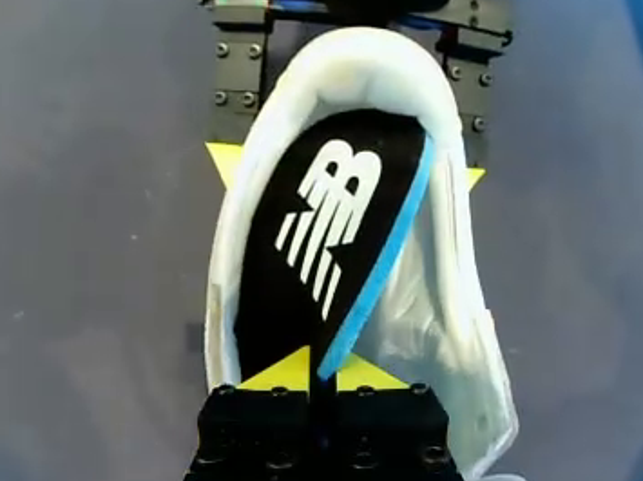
(1) The spot at pixel (x=600, y=183) is how far from the camera?
Solution: 22.1 cm.
(2) distance from the spot at pixel (x=259, y=268) to the spot at pixel (x=256, y=201)?
Solution: 2.1 cm.
(3) What's the camera depth reading for the spot at pixel (x=259, y=268)?
Solution: 11.8 cm.
